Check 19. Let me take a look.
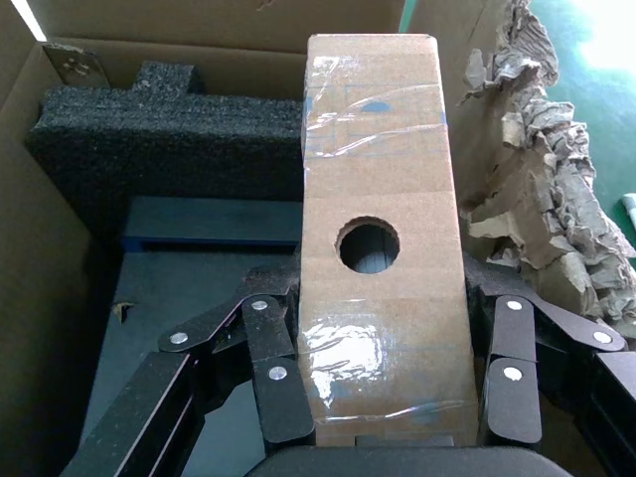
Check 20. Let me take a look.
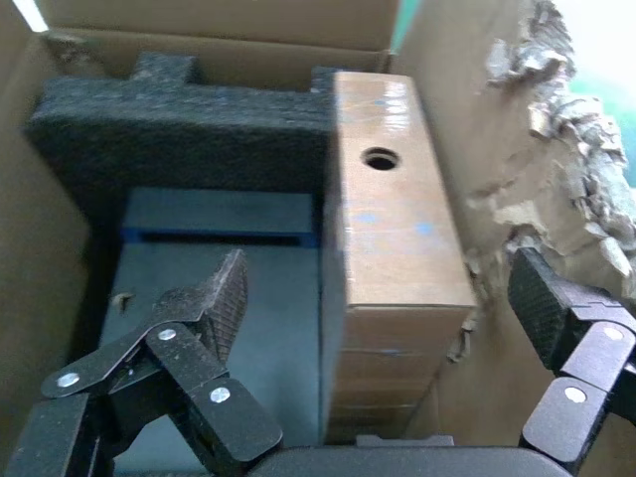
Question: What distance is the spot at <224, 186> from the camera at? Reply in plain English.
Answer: 15.3 in from the camera.

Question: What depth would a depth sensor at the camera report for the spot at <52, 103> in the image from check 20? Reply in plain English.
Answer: Estimated at 12.9 in.

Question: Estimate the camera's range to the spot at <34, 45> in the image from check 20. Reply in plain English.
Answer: Estimated at 13.7 in.

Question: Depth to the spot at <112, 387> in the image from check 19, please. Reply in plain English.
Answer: That's 13.3 in.

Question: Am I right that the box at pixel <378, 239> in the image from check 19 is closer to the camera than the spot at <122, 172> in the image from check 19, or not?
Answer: Yes

